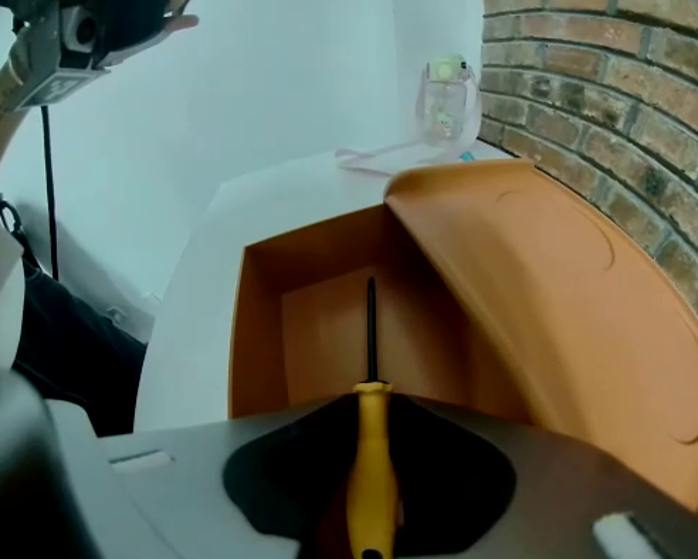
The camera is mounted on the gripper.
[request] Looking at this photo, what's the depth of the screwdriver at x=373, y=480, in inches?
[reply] 3.2 in.
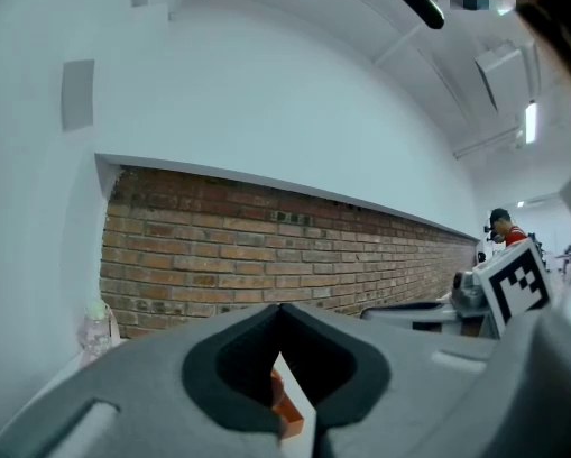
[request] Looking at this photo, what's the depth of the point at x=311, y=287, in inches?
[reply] 31.0 in.
